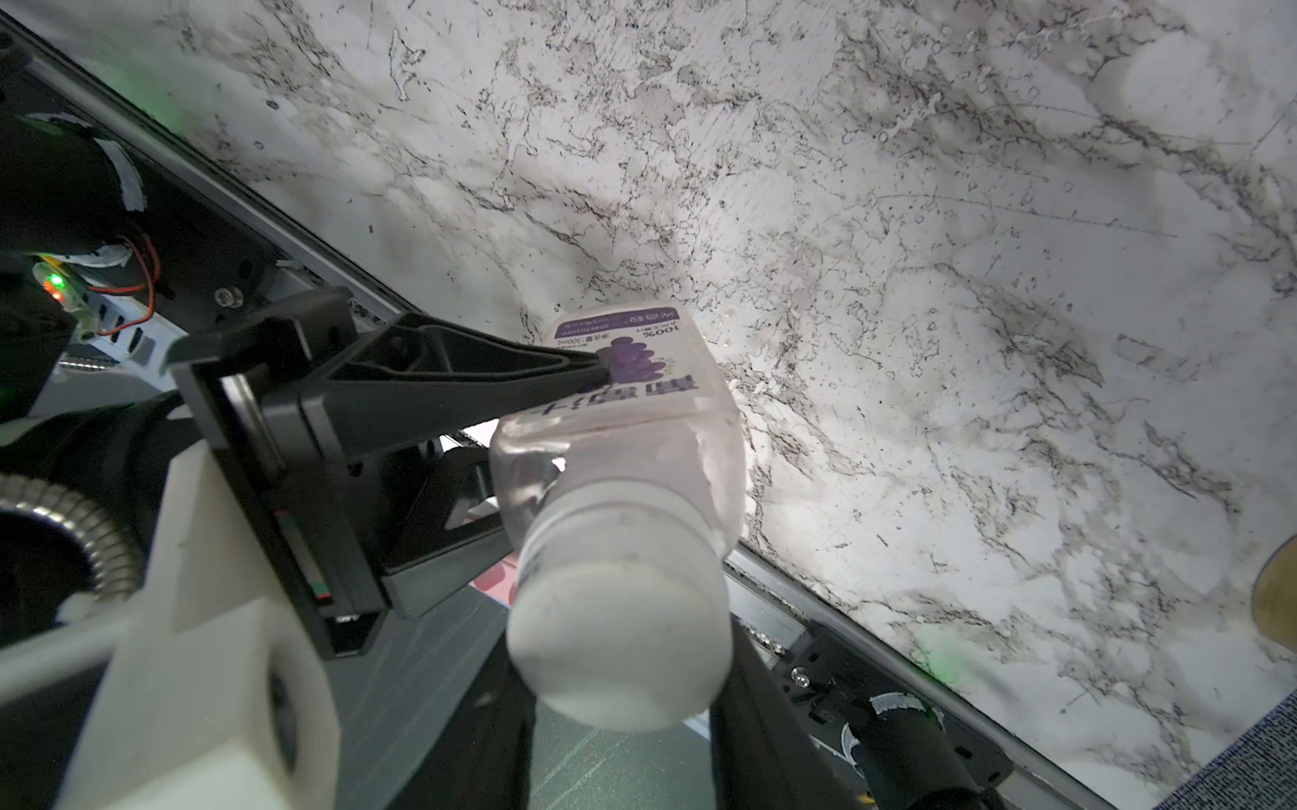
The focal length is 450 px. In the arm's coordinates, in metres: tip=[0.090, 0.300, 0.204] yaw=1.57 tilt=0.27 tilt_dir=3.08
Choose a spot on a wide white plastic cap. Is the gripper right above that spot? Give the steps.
Wide white plastic cap: pixel (619, 619)
Going straight down, the gripper lands at: (634, 651)
Error right in the image ≈ -0.003 m
Error up in the image ≈ 0.020 m
Image right, in the arm's axes = (cos(yaw), sin(yaw)) = (cos(1.57), sin(1.57)) = (0.001, 1.000)
Image up, in the arm's axes = (-sin(yaw), cos(yaw)) = (-1.000, 0.001)
Move = error right * image right + error up * image up = -0.003 * (0.001, 1.000) + 0.020 * (-1.000, 0.001) = (-0.020, -0.003) m
New position = tip + move = (0.090, 0.300) + (-0.020, -0.003) = (0.070, 0.297) m
Distance to move = sqrt((-0.020)^2 + (-0.003)^2) = 0.02022 m
Lined up (within 0.02 m)? 0.02022 >= 0.02, so no
